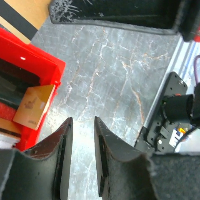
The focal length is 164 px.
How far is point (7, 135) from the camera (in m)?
0.191
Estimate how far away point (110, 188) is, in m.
0.065
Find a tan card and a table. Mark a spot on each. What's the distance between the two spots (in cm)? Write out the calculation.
Tan card: pixel (35, 106), depth ~ 19.6 cm
Table: pixel (116, 83), depth ~ 33.9 cm
Gap in the image plane ~ 13.2 cm
Depth gap = 33.9 - 19.6 = 14.3 cm
Total distance = sqrt(gap in the image plane**2 + depth gap**2) = sqrt(13.2**2 + 14.3**2) = 19.5 cm
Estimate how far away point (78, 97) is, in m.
0.296
